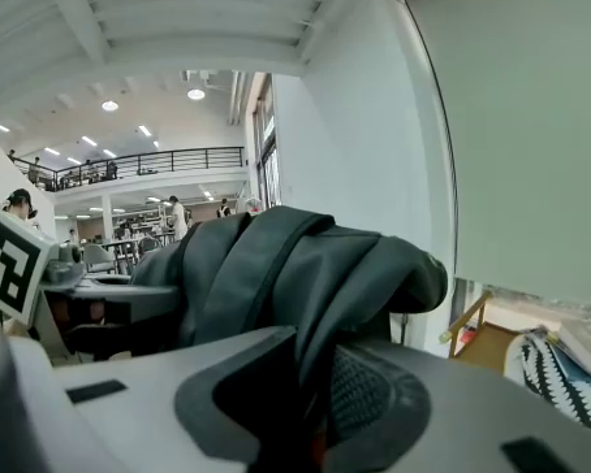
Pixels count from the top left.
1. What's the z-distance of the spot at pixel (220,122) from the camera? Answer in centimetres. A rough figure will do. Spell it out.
Five hundred eighty-one centimetres.
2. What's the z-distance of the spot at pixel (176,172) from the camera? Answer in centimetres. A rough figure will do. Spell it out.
Five hundred ninety-eight centimetres.
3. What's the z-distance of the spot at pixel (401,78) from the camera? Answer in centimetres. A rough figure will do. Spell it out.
Seventy-five centimetres.
